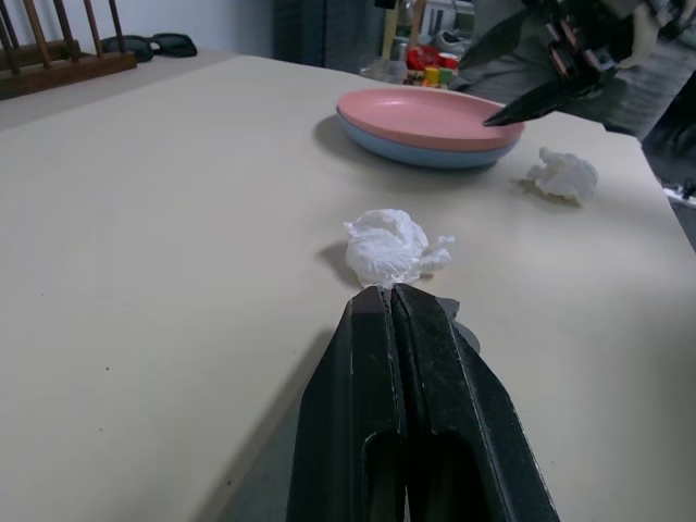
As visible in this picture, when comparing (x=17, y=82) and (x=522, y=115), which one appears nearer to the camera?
(x=522, y=115)

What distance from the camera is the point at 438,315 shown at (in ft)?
0.25

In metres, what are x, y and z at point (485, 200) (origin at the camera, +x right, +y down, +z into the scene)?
(0.116, -0.053, 0.365)

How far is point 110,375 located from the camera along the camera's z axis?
0.19 metres

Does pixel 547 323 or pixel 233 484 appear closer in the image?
pixel 233 484

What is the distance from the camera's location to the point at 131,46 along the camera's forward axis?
2.066 ft

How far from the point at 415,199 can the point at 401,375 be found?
0.30m

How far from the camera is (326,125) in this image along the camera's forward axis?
471 mm

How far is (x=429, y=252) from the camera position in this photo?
290 mm

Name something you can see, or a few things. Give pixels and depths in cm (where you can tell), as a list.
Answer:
- pink plate (430,112)
- light blue plate (423,153): 38.3 cm

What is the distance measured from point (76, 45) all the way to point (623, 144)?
2.498ft

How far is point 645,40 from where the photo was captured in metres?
0.28

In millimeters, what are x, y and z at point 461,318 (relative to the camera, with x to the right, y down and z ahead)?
(63, 32, 243)

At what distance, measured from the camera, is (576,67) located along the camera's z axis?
30.5 cm

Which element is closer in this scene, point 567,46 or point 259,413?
point 259,413

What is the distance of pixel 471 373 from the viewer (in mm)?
66

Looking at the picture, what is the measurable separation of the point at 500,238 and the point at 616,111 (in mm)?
746
